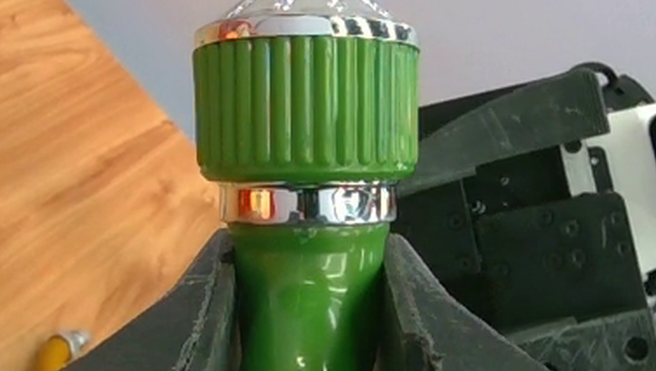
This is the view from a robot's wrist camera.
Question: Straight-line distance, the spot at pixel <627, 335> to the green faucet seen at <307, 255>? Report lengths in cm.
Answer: 16.2 cm

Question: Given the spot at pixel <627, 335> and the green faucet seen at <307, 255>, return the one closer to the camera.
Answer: The green faucet seen at <307, 255>

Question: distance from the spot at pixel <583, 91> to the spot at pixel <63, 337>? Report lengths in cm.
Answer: 41.3 cm

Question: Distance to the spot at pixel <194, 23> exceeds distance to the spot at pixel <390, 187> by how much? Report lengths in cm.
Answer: 74.6 cm

